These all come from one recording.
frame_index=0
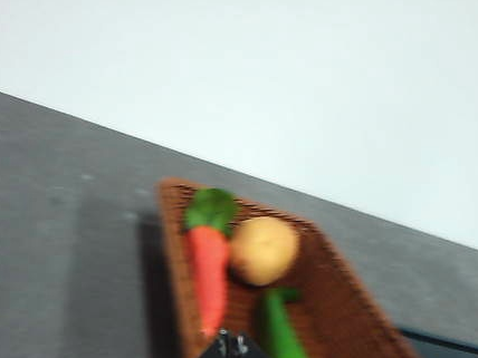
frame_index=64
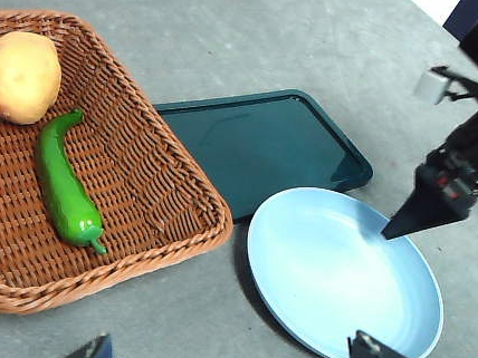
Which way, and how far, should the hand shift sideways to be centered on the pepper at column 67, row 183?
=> 12.6 cm to the left.
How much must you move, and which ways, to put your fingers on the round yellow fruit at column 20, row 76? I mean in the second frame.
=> 17.1 cm to the left; 5.7 cm up; 31.7 cm forward.
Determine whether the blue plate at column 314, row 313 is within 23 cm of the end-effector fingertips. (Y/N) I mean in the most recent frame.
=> N.
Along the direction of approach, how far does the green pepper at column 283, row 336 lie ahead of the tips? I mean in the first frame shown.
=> 21.7 cm.
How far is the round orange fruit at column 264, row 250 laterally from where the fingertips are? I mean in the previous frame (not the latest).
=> 2.8 cm to the right.
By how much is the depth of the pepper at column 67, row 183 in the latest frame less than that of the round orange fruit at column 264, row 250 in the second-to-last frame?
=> 7.1 cm.
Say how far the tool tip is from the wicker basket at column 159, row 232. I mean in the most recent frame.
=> 30.7 cm.
